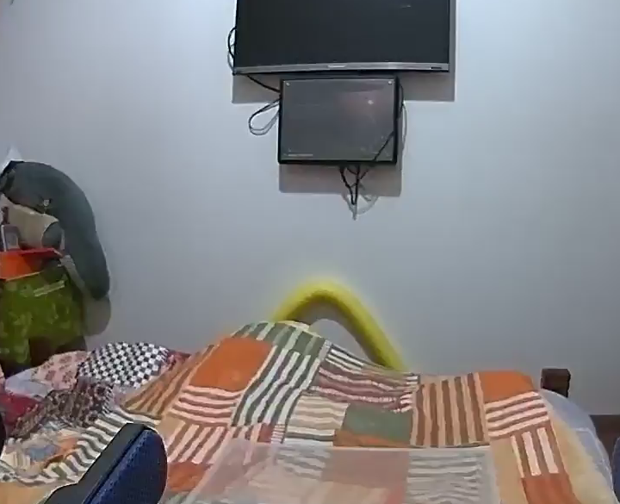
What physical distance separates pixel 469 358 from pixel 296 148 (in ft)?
3.039

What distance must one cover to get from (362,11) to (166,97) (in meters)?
0.761

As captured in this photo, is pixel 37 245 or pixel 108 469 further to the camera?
pixel 37 245

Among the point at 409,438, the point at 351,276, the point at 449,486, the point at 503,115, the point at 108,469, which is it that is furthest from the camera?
the point at 351,276

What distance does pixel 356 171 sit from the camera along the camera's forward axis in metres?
1.752

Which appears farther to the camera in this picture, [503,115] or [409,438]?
[503,115]

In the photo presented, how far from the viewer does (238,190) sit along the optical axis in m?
1.846

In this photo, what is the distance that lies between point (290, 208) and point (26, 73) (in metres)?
1.340

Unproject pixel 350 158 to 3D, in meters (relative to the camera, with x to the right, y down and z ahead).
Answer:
(0.126, -0.299, 1.678)

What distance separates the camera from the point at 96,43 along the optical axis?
1.890 m

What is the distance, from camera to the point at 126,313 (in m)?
1.999

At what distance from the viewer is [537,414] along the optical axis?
745mm

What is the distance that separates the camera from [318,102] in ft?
5.488

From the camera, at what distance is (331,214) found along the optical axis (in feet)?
5.877

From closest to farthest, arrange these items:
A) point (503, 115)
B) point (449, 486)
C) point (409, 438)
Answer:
point (449, 486)
point (409, 438)
point (503, 115)

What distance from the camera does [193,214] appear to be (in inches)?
74.44

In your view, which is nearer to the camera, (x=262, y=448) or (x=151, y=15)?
(x=262, y=448)

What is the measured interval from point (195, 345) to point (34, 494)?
1.431 m

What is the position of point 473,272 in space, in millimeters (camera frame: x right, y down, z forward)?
(543, 67, 1720)

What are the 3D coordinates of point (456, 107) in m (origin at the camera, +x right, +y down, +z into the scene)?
(0.469, -0.480, 1.655)

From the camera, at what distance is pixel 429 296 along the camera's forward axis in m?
1.762

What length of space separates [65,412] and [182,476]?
2.302 feet

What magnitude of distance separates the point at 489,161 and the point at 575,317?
620 mm
